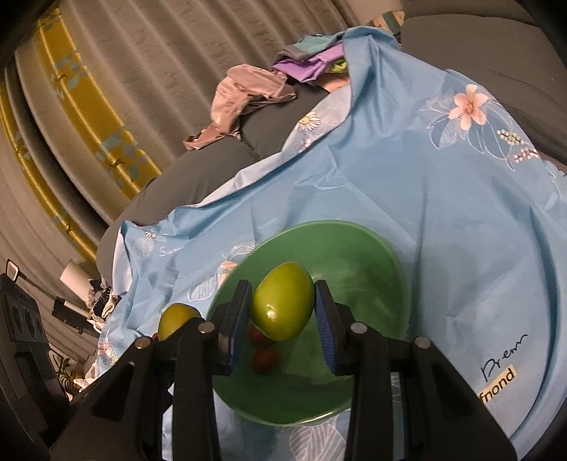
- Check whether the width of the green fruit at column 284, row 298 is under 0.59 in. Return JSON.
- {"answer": false}
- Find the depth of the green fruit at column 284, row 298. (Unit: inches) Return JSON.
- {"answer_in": 4.0}
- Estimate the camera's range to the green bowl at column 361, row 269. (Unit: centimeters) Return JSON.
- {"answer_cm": 22.8}
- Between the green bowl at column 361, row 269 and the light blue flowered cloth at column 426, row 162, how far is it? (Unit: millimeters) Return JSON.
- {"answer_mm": 261}
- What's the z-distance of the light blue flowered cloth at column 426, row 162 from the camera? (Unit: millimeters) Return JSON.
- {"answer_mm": 323}
